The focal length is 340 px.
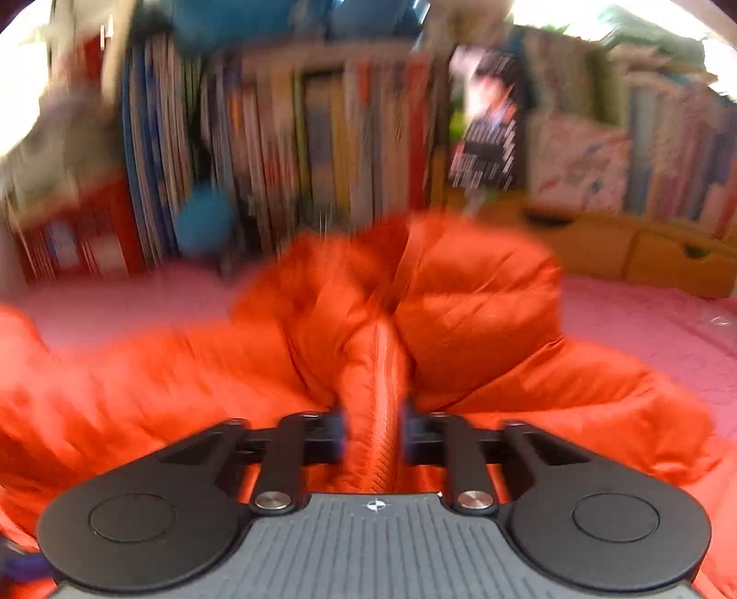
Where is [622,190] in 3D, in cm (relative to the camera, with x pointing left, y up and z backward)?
(-27.4, 13.8, -29.2)

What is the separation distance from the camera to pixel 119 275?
0.37 meters

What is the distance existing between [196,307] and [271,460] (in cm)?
30.2

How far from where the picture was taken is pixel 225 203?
337 millimetres

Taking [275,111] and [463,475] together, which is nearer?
[463,475]

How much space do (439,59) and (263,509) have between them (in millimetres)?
398

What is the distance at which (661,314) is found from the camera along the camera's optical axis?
11.59 inches

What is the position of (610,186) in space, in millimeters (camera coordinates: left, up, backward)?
(-255, 139, -292)

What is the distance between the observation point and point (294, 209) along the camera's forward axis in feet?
1.24

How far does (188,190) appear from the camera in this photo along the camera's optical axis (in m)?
0.34

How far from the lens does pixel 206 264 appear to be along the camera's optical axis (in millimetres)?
390

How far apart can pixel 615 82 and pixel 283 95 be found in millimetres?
394

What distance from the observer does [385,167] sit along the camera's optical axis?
0.35 m

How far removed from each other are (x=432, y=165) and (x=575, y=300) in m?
0.20

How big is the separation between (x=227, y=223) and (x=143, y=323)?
0.14 meters

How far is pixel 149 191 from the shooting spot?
1.086 feet

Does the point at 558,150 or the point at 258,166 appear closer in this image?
the point at 558,150

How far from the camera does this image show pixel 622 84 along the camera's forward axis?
0.860ft

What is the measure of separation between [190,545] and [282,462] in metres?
0.03

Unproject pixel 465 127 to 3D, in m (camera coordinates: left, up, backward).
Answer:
(-0.092, 0.192, -0.310)
